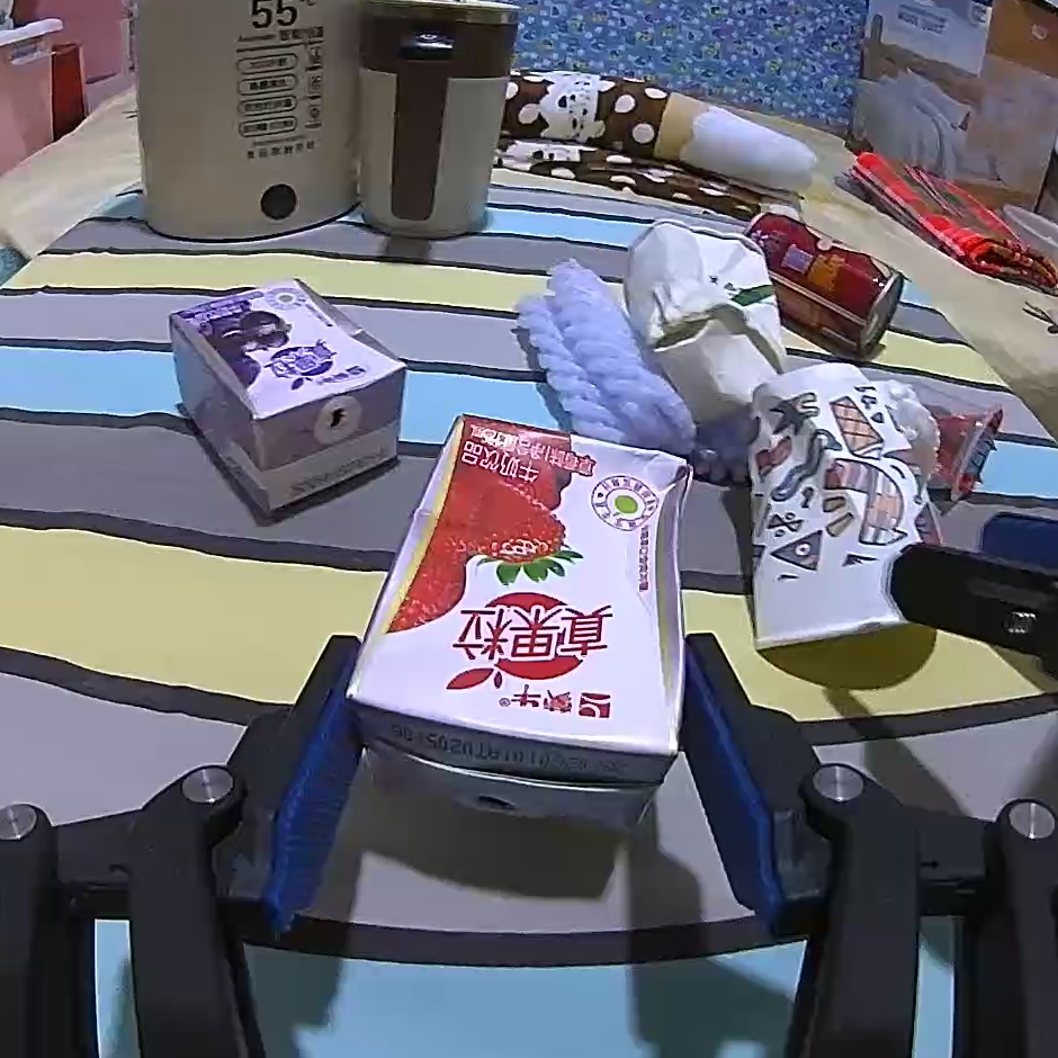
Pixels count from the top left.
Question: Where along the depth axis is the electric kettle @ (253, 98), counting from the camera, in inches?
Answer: 11.8

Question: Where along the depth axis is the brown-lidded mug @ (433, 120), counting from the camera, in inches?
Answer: 11.5

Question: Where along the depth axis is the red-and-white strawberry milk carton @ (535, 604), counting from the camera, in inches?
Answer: 4.4

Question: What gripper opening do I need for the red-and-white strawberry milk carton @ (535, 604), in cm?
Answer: 5.0

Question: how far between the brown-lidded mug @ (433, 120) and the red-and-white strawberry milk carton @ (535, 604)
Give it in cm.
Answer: 26.1

